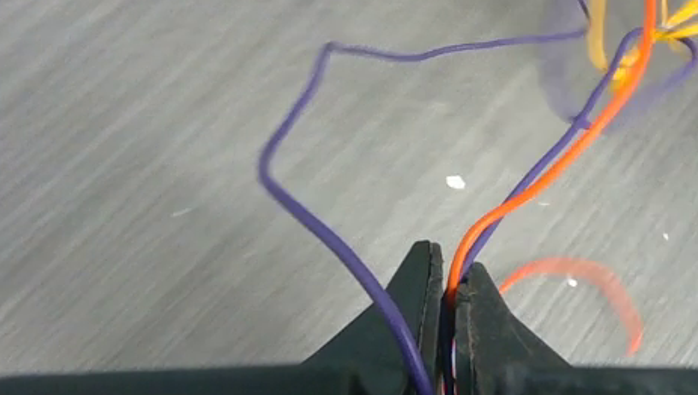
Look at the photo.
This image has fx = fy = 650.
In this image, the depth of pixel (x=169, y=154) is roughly 22.8 cm.
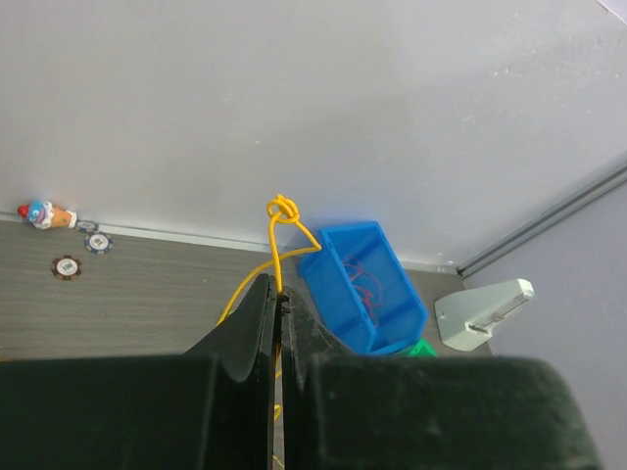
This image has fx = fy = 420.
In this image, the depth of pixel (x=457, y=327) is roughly 90.9 cm.
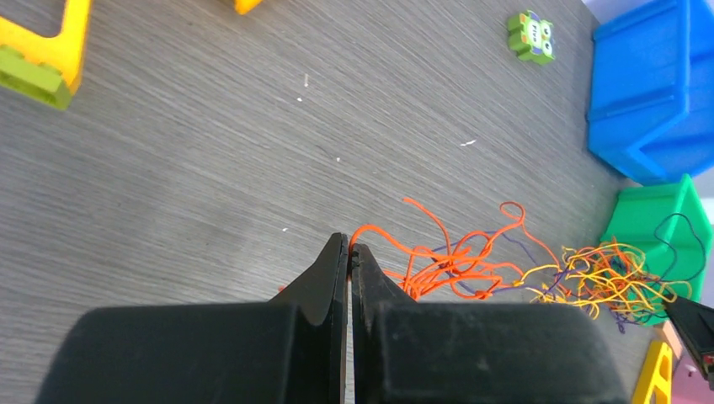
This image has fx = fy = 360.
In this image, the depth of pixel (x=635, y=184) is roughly 58.4 cm.
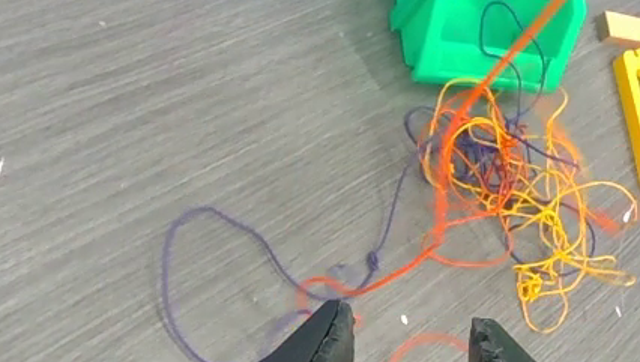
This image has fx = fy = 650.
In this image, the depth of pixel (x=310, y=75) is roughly 45.1 cm.
